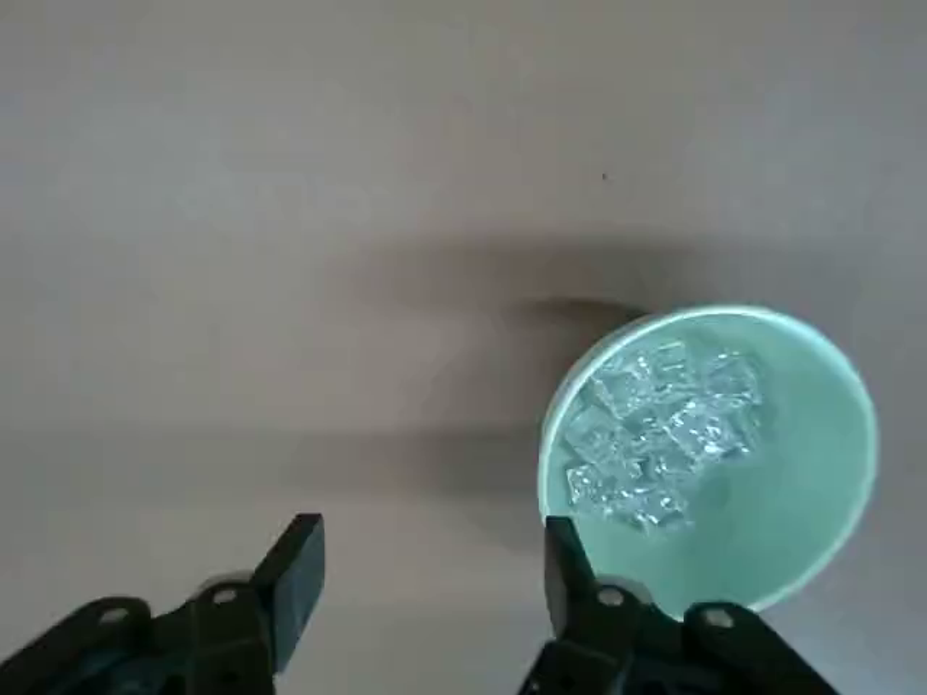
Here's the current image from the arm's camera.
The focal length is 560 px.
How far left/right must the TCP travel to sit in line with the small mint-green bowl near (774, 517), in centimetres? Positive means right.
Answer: 13
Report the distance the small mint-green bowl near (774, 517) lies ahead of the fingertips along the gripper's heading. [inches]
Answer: 3
